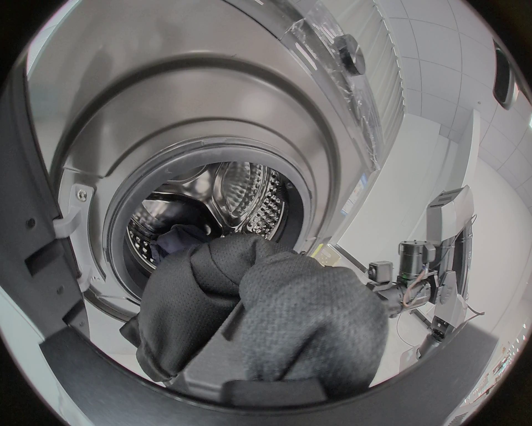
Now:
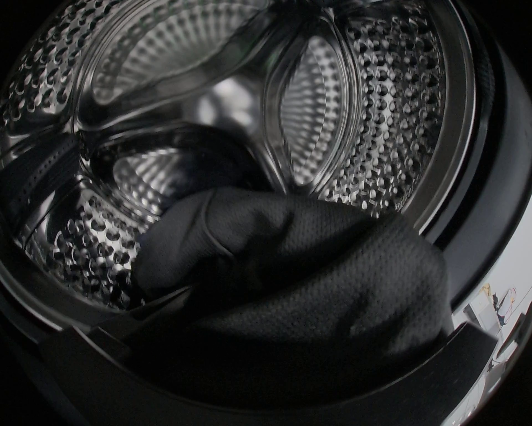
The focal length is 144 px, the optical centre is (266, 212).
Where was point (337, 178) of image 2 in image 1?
[255, 215]
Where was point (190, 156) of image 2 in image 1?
[177, 204]
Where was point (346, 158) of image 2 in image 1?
[260, 205]
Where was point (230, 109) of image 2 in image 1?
[198, 187]
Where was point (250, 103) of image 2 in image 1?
[207, 185]
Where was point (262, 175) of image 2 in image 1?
[212, 214]
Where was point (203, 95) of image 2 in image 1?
[187, 181]
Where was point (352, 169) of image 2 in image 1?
[261, 211]
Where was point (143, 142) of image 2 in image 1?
[155, 196]
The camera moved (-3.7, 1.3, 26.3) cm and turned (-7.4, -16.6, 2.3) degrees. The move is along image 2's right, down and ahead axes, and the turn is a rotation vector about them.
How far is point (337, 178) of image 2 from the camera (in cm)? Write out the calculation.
Match in image 1: (255, 215)
Lens distortion: too large to triangulate
Depth by eye ≈ 29.1 cm
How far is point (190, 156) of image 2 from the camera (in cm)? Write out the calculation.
Match in image 1: (177, 204)
Lens distortion: too large to triangulate
Depth by eye ≈ 19.0 cm
